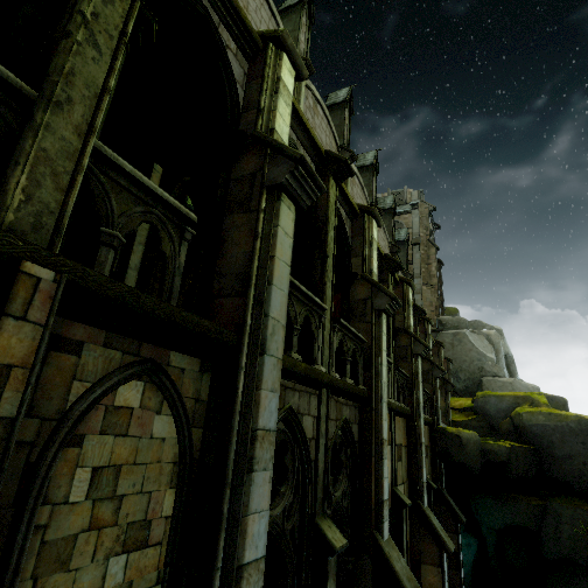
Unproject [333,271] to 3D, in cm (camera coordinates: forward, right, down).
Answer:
(854, 87, -53)

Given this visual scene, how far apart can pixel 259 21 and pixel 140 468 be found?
49.5 ft

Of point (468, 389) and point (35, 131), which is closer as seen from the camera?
point (35, 131)

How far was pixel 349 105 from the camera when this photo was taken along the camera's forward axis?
22293 mm

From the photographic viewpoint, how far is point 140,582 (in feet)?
11.2

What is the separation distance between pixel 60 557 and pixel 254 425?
2125 mm

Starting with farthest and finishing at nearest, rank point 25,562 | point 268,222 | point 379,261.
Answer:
point 379,261 → point 268,222 → point 25,562

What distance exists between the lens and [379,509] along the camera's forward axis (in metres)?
8.90

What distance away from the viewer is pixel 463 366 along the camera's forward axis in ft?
108

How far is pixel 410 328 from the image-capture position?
52.5ft

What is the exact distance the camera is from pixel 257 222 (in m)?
5.14

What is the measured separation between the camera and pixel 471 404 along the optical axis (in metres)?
27.9

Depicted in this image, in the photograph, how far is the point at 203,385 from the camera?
14.4 feet

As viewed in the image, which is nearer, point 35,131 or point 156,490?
point 35,131

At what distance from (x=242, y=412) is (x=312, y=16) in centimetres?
1929

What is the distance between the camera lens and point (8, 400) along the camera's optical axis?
2292 millimetres

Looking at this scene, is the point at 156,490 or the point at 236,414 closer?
the point at 156,490

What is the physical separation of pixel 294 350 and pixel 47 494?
4.19 metres

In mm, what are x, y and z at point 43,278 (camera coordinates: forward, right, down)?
(2536, -1783, -114)

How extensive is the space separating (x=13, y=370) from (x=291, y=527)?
208 inches

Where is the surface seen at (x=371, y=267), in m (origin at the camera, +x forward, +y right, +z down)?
(11.03, 2.23, -0.78)

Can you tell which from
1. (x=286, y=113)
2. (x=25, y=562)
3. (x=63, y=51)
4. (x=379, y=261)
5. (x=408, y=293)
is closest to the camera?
(x=25, y=562)

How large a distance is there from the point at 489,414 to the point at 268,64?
26170 millimetres
